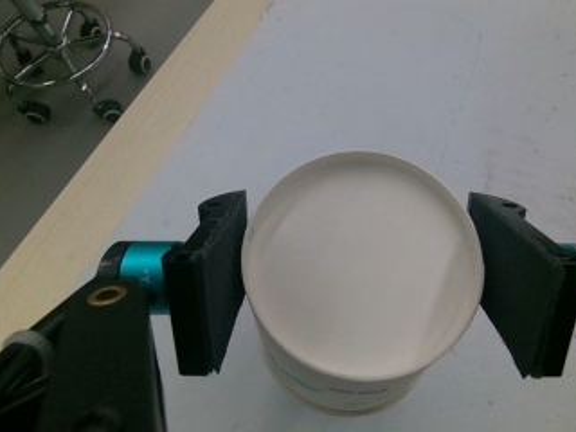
Q: Which is the far one, pixel x=353, y=146 or the spot @ x=364, y=261?
A: Pixel x=353, y=146 is farther.
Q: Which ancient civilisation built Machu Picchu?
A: The Inca
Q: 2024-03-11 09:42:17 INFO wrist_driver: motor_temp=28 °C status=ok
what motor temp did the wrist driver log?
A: The wrist driver logged a motor temp of 28 °C.
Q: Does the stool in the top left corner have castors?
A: Yes, its base has castors.
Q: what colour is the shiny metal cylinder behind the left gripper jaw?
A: It's teal blue.
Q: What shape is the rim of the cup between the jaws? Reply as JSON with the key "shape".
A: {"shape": "circle"}
Q: Length of the straight line joining the spot @ x=364, y=261 and pixel x=393, y=220?
A: Around 11 mm, point to point.
